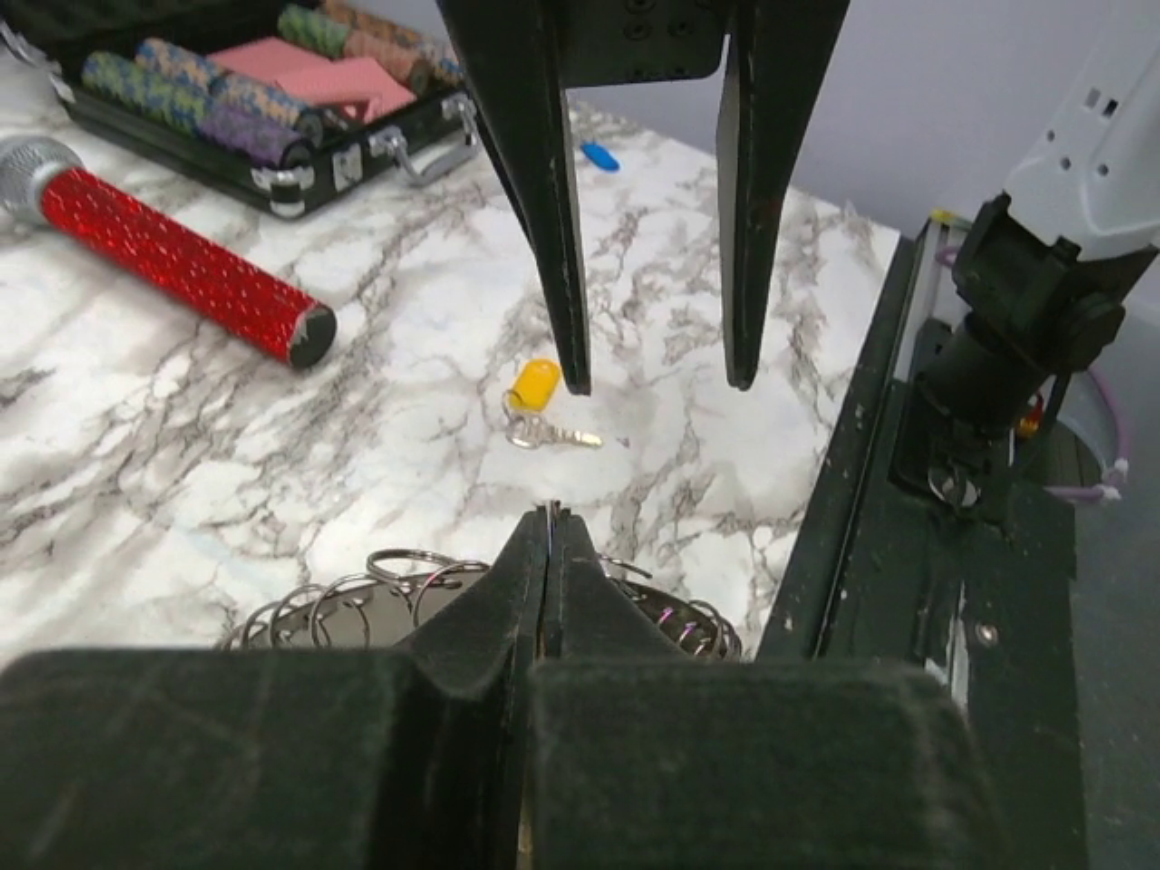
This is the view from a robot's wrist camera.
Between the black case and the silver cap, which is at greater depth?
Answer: The black case
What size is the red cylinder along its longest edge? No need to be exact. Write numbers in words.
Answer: Seven inches
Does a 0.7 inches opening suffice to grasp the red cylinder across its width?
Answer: No
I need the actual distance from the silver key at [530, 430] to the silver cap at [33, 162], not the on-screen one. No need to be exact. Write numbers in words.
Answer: Thirteen inches
